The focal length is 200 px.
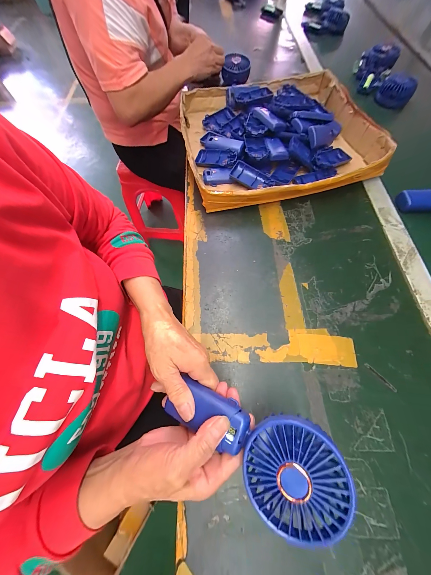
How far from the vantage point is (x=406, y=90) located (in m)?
0.51

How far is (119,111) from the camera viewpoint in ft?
1.64

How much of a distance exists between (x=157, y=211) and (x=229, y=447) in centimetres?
145.8

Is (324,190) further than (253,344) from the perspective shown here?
Yes

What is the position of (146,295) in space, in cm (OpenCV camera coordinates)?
(-9.2, 1.1, 26.6)

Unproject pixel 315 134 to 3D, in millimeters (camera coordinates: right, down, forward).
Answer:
(210, -322, 420)

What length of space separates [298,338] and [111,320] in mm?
275

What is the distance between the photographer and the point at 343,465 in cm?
16.2

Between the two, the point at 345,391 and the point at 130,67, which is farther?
the point at 130,67

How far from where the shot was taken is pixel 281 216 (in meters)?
0.41

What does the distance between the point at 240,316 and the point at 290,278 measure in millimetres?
117

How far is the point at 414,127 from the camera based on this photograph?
1.879 ft

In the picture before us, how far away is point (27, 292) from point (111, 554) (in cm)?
79.7

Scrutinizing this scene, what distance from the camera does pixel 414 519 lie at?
236mm

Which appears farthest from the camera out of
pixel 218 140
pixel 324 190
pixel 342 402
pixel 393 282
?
pixel 218 140

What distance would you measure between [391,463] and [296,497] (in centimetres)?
19.3

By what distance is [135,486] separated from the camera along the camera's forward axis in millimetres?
180

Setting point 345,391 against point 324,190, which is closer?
point 345,391

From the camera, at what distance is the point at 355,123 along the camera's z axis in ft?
1.49

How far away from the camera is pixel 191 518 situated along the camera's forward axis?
241mm

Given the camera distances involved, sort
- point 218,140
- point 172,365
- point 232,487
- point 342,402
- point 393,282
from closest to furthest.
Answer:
point 172,365 < point 232,487 < point 342,402 < point 393,282 < point 218,140

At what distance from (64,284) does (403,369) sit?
0.46m

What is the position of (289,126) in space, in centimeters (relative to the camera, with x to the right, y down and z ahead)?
(16.4, -35.5, 44.0)
